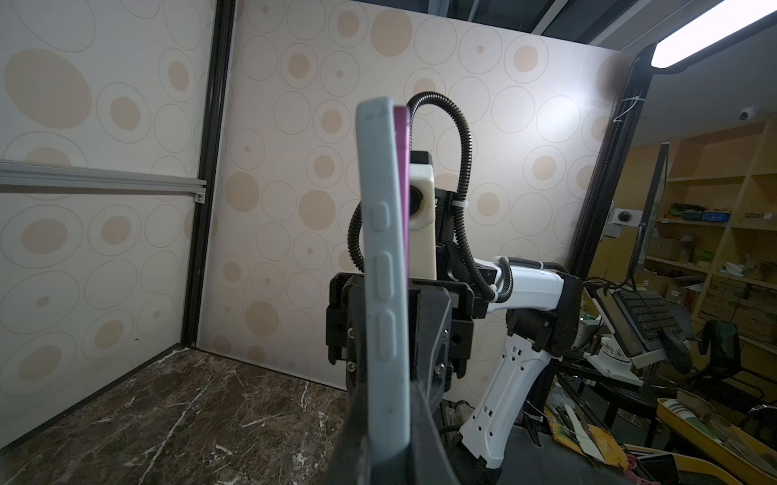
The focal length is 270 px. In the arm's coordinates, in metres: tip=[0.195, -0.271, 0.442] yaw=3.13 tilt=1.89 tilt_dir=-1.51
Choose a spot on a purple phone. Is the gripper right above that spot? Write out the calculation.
Purple phone: pixel (400, 110)
Where the gripper would land: below the picture
Error right in the picture ~ -0.013 m
Error up in the picture ~ -0.013 m, after correcting for the viewing angle (in raw pixels, the point is above the landing spot)
Picture right, in the arm's axes = (cos(yaw), sin(yaw)) = (cos(3.13), sin(3.13)) = (-1.000, 0.012)
Picture up, in the arm's axes = (-sin(yaw), cos(yaw)) = (-0.012, -1.000)
Move = error right * picture right + error up * picture up = -0.013 * (-1.000, 0.012) + (-0.013) * (-0.012, -1.000) = (0.013, 0.013) m
Target = tip + move = (0.195, -0.271) + (0.013, 0.013) = (0.208, -0.258) m
Length of the move = sqrt(0.013**2 + 0.013**2) = 0.018 m
Lined up (within 0.02 m)? 0.018 < 0.02, so yes
